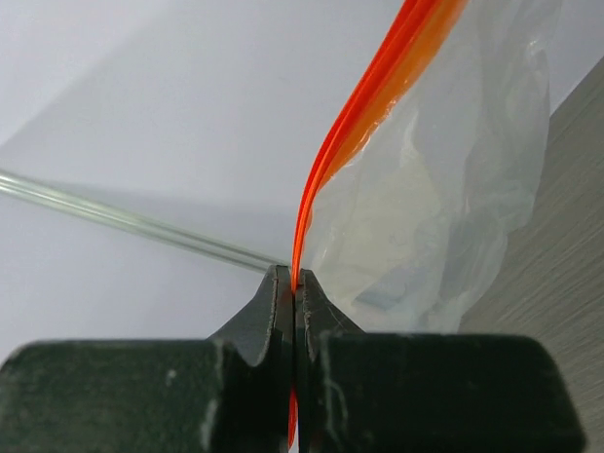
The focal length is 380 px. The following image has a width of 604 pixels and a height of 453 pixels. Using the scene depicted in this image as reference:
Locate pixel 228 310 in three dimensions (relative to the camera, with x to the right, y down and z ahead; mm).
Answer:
(-141, 160, 730)

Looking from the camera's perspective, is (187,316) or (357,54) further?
(187,316)

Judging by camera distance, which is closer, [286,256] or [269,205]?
[269,205]

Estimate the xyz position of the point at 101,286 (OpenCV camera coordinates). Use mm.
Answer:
(-359, 108, 678)

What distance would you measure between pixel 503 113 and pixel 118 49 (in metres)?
0.535

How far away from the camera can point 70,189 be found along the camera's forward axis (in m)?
0.731

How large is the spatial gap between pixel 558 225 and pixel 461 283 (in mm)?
156

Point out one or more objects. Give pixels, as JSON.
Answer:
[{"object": "orange zipper strip", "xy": [315, 180]}]

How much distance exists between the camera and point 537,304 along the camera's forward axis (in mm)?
452

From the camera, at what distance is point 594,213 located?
16.29 inches

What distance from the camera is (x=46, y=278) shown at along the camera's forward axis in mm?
653

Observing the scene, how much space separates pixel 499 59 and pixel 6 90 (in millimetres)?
723

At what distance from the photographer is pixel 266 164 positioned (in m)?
0.652

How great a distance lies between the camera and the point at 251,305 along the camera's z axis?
0.106m

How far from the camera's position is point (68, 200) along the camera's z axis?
706 millimetres

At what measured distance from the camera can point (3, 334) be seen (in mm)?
586

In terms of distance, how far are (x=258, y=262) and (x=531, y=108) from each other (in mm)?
550

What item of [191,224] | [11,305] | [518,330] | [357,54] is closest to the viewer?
[518,330]
